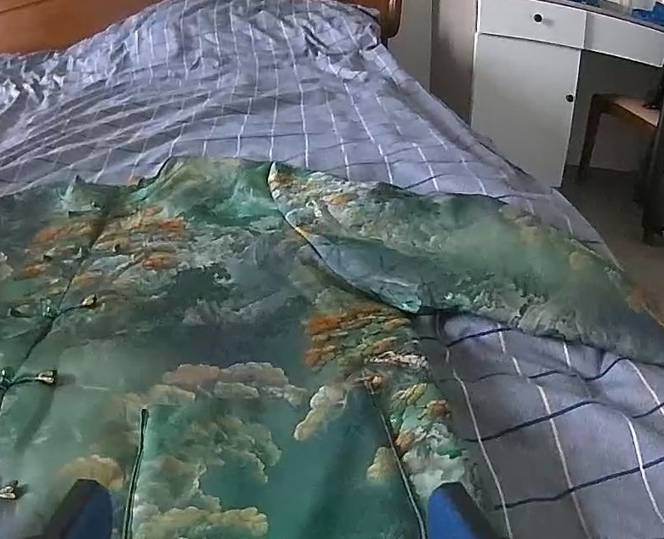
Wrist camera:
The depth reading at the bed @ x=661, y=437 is 28.0 centimetres.
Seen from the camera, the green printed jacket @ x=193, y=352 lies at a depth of 33.3 centimetres.
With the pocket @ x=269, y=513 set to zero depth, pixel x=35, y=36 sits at 138.4 centimetres.
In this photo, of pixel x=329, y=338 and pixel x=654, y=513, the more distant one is pixel x=329, y=338.
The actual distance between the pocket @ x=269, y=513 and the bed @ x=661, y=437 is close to 25.3 centimetres.
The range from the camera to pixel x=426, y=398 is 29.1 centimetres.
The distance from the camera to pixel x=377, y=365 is 32.3 centimetres.
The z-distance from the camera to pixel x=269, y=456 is 25.8 centimetres.
